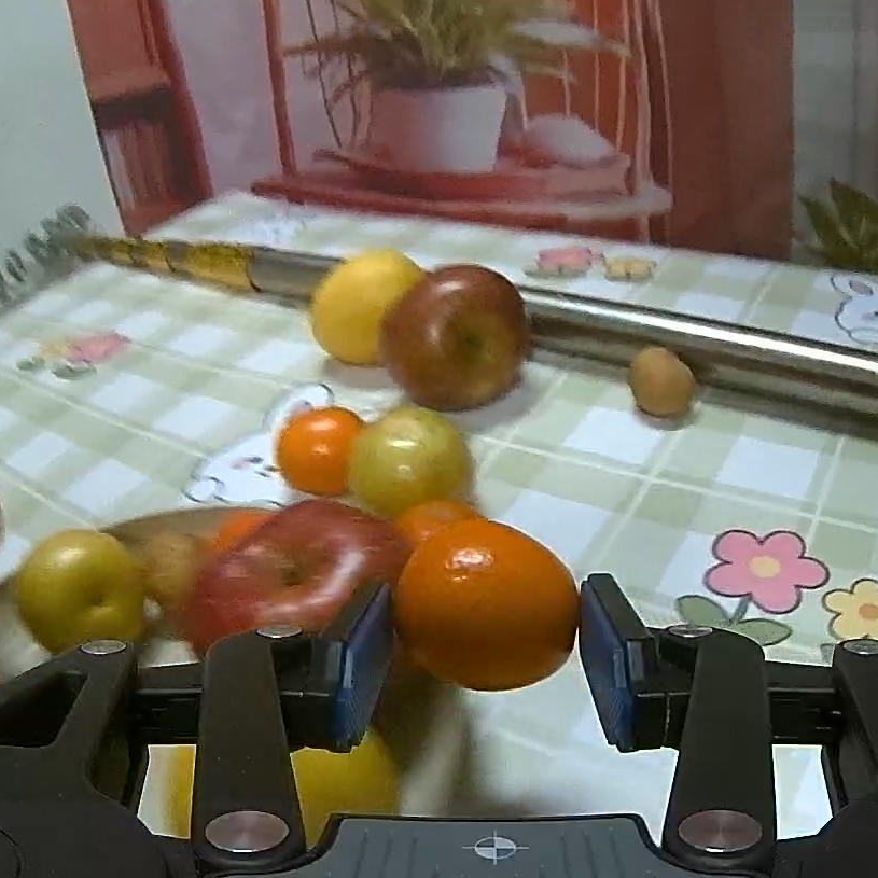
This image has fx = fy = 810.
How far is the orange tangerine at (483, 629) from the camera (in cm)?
14.6
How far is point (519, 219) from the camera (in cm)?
75.4
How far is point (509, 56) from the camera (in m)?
0.670
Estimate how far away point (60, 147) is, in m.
1.290
